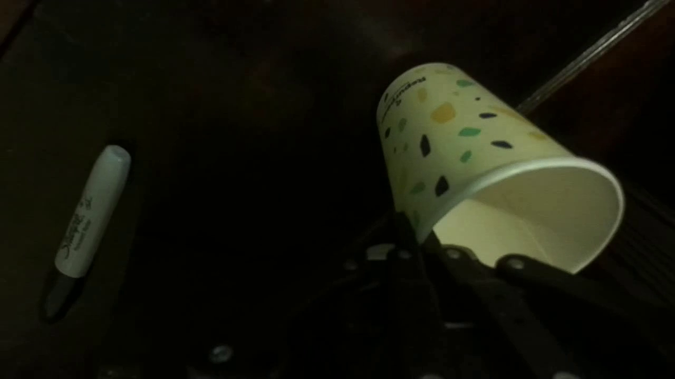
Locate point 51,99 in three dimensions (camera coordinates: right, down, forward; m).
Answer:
(-0.142, -0.046, 0.190)

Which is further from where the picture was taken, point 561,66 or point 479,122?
point 561,66

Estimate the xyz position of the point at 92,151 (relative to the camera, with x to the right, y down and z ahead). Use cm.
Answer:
(-13.5, -2.2, 21.0)

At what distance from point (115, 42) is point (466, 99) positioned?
0.540ft

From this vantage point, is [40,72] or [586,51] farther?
[586,51]

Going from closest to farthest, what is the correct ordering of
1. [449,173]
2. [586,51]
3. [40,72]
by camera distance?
[449,173]
[40,72]
[586,51]

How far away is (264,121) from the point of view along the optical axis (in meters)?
0.22

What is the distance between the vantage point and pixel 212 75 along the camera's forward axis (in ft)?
0.66

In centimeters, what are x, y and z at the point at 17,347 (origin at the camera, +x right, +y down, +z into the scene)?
(-23.6, 11.4, 28.3)

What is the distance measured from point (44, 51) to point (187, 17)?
6.7 centimetres

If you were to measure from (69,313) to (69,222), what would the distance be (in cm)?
8.7

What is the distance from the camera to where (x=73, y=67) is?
18.4 centimetres

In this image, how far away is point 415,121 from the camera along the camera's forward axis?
0.581ft

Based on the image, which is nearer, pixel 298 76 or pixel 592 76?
pixel 298 76

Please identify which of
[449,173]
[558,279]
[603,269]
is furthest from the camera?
[603,269]

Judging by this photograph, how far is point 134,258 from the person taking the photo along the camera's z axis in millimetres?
260

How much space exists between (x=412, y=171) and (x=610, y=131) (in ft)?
0.69

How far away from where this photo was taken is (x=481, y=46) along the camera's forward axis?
22.8 centimetres

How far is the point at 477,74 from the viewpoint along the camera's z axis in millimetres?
240

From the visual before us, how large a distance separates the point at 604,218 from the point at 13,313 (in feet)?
1.16

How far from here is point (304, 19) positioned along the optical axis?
0.20 meters

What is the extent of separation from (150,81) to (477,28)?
181 mm

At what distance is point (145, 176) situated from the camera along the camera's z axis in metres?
0.23
